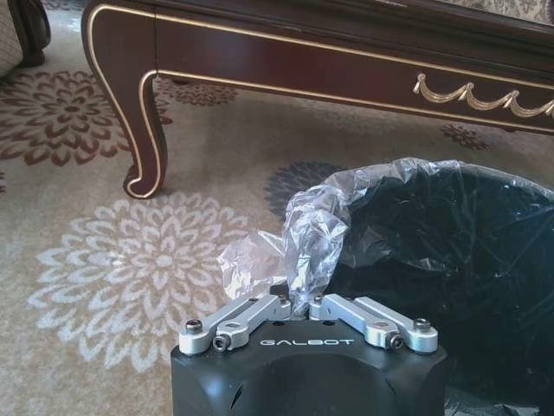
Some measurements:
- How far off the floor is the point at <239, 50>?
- around 37.3 centimeters
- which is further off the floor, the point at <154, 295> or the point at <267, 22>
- the point at <267, 22>
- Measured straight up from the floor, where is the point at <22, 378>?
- around 0.0 centimeters
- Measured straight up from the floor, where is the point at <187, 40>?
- around 37.7 centimeters
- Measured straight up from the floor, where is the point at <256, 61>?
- around 35.9 centimeters
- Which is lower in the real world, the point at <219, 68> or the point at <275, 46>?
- the point at <219, 68>
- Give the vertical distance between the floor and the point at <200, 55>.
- around 35.5 centimeters
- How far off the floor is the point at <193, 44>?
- around 37.2 centimeters
